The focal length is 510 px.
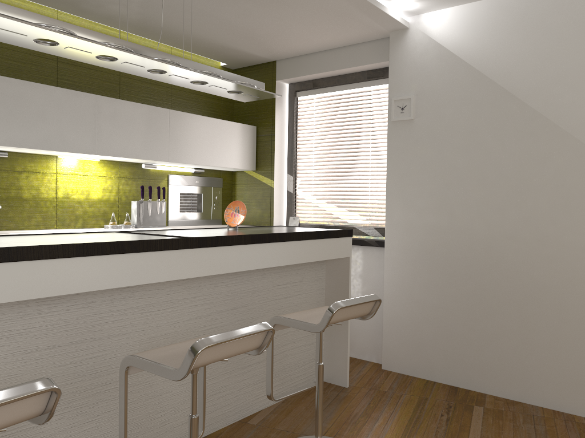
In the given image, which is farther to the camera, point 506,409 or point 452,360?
point 452,360

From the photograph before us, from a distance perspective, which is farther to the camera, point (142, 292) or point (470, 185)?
point (470, 185)

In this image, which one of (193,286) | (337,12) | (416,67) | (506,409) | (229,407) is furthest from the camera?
(416,67)

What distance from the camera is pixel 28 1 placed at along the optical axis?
3555mm

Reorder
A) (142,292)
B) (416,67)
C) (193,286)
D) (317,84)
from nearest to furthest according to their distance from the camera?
1. (142,292)
2. (193,286)
3. (416,67)
4. (317,84)

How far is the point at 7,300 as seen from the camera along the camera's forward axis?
1.78m

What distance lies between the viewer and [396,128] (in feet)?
12.9

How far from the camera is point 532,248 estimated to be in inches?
132

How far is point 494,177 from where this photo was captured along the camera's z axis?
3495 mm

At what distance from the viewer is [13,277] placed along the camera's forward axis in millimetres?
1794

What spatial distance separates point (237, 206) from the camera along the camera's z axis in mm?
3377

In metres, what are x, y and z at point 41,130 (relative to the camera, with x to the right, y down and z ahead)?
(-1.64, -0.58, 3.32)

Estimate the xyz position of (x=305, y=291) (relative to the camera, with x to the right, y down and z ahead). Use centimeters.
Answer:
(9, 51, 353)

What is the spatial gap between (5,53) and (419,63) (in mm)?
2935

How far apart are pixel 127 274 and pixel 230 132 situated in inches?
108

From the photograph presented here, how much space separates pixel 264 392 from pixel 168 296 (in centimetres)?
104

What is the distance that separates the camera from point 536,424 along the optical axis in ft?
10.1

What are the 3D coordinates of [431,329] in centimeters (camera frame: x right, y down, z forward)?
(104, 83, 379)

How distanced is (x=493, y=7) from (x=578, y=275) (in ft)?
6.17

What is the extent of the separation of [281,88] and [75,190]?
7.00 ft

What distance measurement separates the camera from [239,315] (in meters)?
3.01

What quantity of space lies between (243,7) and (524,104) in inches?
79.3

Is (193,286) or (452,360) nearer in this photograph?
(193,286)
